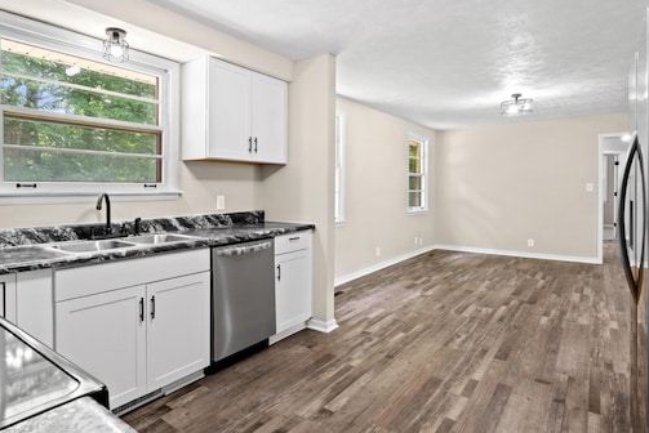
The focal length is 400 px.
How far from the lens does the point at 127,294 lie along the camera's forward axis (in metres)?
2.07

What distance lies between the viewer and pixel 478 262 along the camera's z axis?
6.73m

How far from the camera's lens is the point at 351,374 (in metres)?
2.74

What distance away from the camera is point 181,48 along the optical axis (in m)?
2.67

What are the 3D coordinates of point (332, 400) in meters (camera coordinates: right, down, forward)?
(0.03, 1.06, 2.40)

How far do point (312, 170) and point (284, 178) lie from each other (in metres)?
0.32

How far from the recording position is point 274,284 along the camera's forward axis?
3.08 meters

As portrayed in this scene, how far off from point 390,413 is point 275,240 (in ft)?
4.59

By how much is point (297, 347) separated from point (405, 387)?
0.90 metres

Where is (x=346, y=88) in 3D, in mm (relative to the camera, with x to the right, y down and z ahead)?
(243, -1491, 4613)

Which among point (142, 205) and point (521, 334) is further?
point (521, 334)

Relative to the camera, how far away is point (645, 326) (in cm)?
130

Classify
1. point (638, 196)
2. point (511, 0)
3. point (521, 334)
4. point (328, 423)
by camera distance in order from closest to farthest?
point (638, 196) < point (328, 423) < point (511, 0) < point (521, 334)

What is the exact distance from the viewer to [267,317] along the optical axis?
3024 millimetres

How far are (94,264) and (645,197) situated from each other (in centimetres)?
220

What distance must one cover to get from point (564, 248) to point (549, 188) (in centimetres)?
98

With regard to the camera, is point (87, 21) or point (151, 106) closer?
point (87, 21)

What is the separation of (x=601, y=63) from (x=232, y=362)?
414 centimetres

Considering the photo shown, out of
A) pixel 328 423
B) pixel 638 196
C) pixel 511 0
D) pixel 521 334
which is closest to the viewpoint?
pixel 638 196

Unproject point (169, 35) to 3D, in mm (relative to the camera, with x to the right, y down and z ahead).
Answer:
(-1012, -1183, 2482)

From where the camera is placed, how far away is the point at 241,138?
313 centimetres

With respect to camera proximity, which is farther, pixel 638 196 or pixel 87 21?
pixel 87 21

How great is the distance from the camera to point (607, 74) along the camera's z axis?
4179 mm
